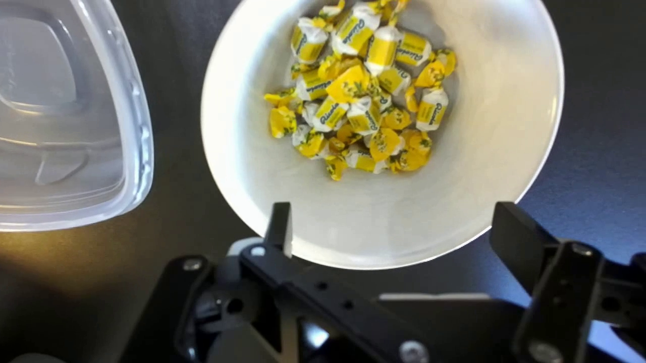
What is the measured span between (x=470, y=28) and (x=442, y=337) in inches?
6.30

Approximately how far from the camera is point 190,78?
23.4 cm

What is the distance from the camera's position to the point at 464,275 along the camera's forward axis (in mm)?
325

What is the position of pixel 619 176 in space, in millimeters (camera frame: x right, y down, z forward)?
(216, -4, 272)

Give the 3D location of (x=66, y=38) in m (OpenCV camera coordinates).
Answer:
(-0.152, -0.085, 0.218)

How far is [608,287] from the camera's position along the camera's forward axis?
11.2 cm

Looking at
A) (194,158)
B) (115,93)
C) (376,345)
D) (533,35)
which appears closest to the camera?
(376,345)

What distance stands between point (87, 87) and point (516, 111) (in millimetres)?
251

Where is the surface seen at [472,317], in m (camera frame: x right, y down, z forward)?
(0.035, 0.032, 0.089)

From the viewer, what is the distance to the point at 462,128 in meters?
0.22

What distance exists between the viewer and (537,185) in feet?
0.91

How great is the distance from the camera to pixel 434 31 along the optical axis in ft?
0.67

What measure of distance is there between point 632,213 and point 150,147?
34.9cm

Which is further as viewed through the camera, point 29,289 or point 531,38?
point 29,289

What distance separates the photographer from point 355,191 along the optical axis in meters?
0.24

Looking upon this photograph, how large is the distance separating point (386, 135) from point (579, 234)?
198 mm

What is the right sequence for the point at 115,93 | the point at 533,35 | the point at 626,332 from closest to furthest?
the point at 626,332 < the point at 533,35 < the point at 115,93

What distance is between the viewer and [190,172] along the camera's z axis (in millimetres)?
270

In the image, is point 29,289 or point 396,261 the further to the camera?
point 29,289

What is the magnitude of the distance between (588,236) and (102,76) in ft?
1.23

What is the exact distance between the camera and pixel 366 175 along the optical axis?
249mm

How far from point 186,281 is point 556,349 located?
0.283ft

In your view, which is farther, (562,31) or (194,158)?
(194,158)
